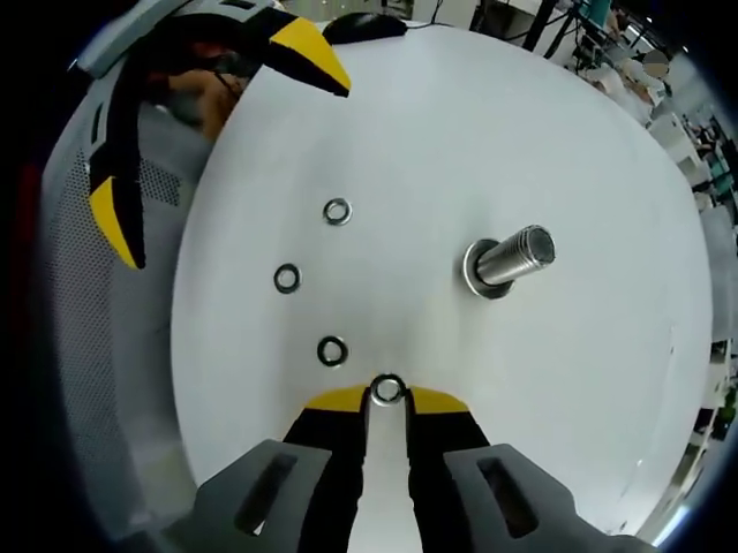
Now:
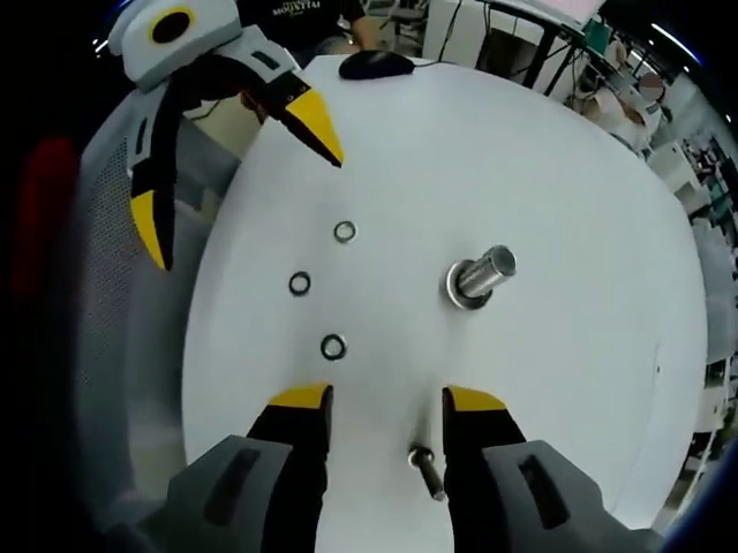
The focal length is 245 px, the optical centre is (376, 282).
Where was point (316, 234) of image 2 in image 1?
[304, 218]
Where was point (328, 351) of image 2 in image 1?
[326, 357]
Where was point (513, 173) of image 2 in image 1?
[526, 140]
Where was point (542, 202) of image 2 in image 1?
[559, 173]
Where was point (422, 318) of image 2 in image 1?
[434, 311]
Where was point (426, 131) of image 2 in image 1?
[425, 94]
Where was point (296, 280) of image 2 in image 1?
[283, 274]
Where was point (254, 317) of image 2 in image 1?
[239, 320]
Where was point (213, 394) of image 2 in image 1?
[206, 407]
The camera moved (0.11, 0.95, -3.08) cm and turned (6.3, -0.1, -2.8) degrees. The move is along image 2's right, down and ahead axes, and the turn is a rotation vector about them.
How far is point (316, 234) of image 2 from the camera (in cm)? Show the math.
In image 1: (304, 218)
Lens distortion: small
Without the rotation = (304, 218) rotated by (-6.3, 0.1, 2.8) degrees = (309, 243)
Disparity in y = 243 - 234 = 9 px, too small to triangulate
Estimated depth ≈ 19.3 cm
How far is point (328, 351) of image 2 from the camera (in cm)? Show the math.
In image 1: (326, 357)
Lens distortion: small
Without the rotation = (326, 357) rotated by (-6.3, 0.1, 2.8) degrees = (320, 385)
Disparity in y = 385 - 351 = 34 px
Pixels from centre = 385 - 282 = 103 px
Depth = (focal length · move down - pixels from centre · move ahead) / disparity = (245 · 0.95 - 103 · (-3.08)) / 34 = (232.75 - (-317.24)) / 34 = 549.99 / 34 = 16.2 cm
